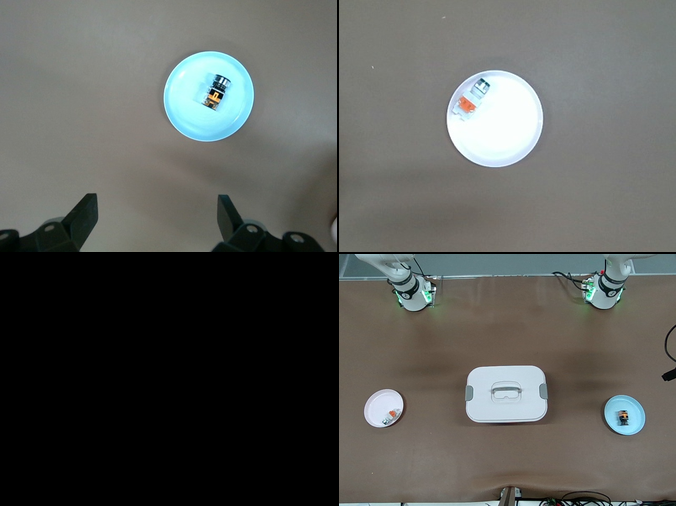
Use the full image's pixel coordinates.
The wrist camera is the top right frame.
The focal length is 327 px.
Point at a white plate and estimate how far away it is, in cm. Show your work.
Location: (506, 139)
Endpoints: (447, 119), (543, 119)
Apparent size = 543 - 447 = 96 px
Actual size ≈ 18.6 cm
Depth = focal length × actual size / apparent size = 327 × 18.6 / 96 = 63.4 cm
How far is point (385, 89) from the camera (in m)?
0.634
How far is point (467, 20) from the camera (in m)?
0.618
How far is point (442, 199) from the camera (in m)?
0.661
